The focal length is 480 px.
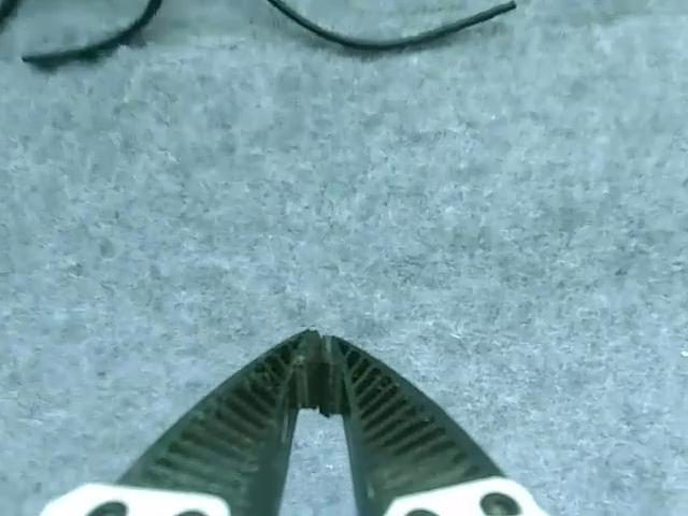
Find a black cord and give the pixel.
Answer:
(387, 45)

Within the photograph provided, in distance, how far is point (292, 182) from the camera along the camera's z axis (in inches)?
7.40

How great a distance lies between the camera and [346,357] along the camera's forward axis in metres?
0.12

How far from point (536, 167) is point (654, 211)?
46 millimetres

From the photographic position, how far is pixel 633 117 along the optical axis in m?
0.18

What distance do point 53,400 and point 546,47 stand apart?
238mm

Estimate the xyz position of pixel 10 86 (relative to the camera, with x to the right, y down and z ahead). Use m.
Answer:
(-0.142, -0.070, 0.196)

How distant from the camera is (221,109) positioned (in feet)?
0.62

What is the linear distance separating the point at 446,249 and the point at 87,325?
5.74 inches

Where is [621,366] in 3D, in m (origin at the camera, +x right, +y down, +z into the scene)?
(0.098, 0.040, 0.183)

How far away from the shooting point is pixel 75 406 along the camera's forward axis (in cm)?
19.7

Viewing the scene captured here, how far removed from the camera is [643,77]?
0.18 m

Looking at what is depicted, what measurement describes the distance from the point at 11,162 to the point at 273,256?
0.376 feet

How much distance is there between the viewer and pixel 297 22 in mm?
186

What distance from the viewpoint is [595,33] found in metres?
0.18

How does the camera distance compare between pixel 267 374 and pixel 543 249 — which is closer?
pixel 267 374

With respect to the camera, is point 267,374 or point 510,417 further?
point 510,417
